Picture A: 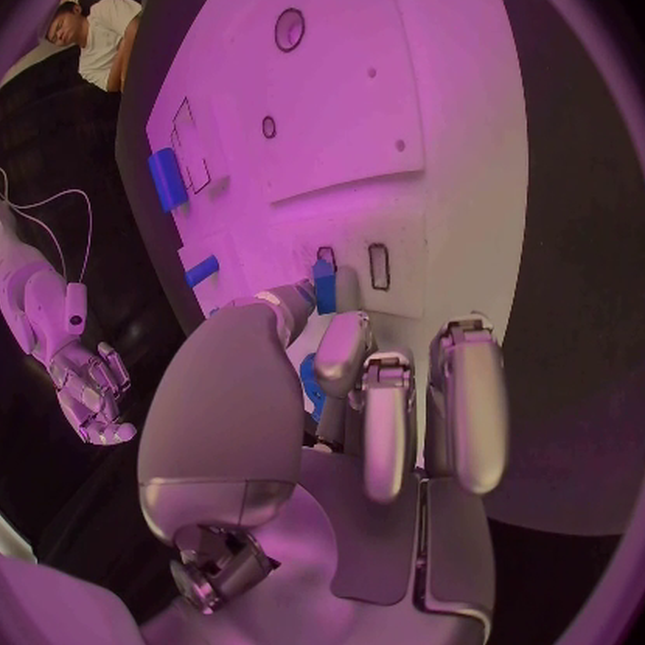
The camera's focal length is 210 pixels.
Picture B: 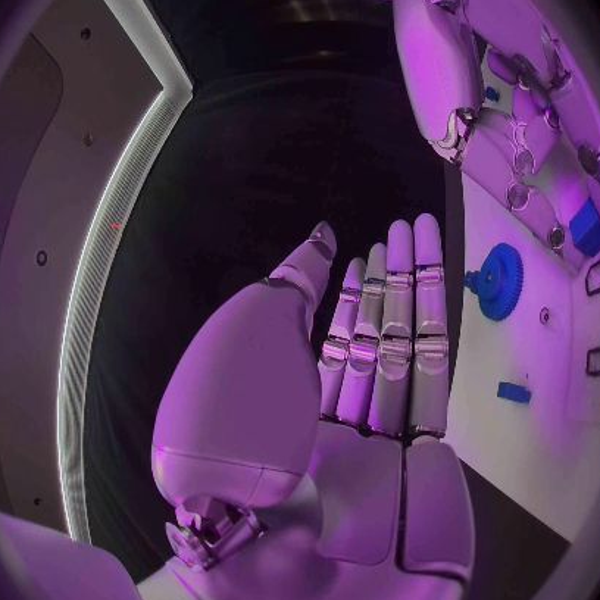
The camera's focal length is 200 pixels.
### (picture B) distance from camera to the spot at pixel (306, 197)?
657 mm.

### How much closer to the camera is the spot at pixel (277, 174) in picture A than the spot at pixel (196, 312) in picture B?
567 mm.

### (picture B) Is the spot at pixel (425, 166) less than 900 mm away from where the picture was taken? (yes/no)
Yes.

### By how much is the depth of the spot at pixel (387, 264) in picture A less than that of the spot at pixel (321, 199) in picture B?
522 mm.

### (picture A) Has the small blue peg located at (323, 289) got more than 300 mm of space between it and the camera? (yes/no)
No.

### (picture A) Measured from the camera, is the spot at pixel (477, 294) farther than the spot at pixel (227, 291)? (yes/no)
No.

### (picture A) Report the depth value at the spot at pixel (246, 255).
203 mm.

